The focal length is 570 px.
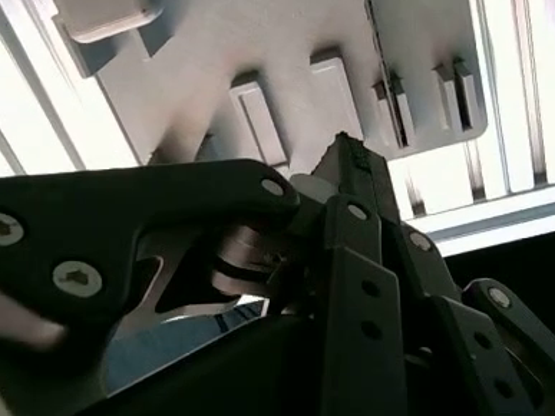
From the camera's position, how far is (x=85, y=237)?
0.277ft

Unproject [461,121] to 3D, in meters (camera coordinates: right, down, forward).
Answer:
(0.103, -0.048, 0.311)

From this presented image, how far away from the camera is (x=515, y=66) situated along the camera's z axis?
0.317 m

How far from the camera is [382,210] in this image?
0.137 metres

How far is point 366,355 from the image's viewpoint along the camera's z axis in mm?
81

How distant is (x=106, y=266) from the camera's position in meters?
0.082

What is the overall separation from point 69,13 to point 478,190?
0.272 m

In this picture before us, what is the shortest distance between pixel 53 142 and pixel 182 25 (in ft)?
0.383

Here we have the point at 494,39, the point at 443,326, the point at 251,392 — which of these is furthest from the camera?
the point at 494,39

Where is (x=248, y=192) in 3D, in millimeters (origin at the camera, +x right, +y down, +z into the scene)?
(-5, -3, 111)

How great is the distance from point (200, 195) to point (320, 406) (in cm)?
4.8

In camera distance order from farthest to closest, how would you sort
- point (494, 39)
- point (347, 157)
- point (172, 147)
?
point (172, 147) → point (494, 39) → point (347, 157)

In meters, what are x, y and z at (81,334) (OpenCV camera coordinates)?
(-0.025, 0.016, 0.074)

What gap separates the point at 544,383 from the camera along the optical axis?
4.06 inches

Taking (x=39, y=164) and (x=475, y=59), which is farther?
(x=39, y=164)

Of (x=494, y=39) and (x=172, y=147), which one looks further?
(x=172, y=147)

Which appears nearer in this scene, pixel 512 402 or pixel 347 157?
pixel 512 402

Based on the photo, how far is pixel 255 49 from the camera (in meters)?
0.317

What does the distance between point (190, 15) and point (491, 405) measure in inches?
10.93

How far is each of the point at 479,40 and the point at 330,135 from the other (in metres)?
0.099

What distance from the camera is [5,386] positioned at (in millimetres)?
73

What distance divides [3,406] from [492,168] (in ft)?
1.086

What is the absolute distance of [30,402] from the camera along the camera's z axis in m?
0.072
